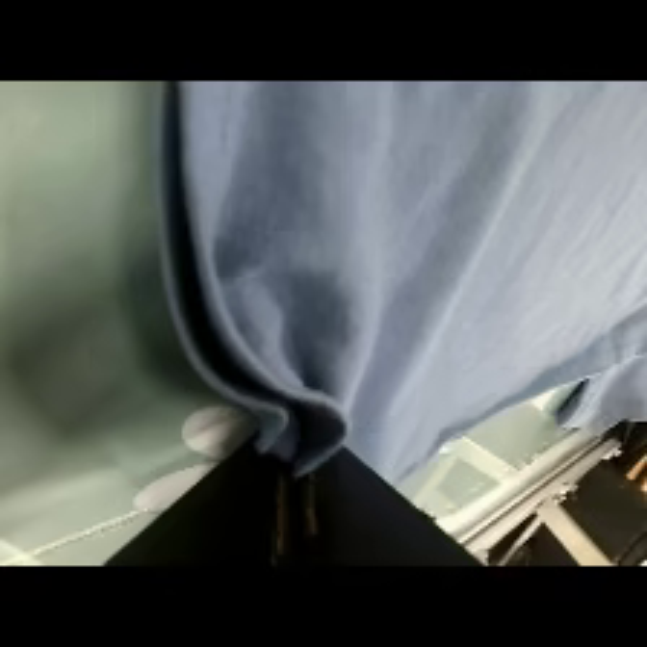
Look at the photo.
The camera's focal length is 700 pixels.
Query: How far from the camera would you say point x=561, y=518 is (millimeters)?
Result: 712 millimeters
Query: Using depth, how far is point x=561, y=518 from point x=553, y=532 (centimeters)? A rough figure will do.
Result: 2 centimeters
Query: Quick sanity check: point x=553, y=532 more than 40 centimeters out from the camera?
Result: yes
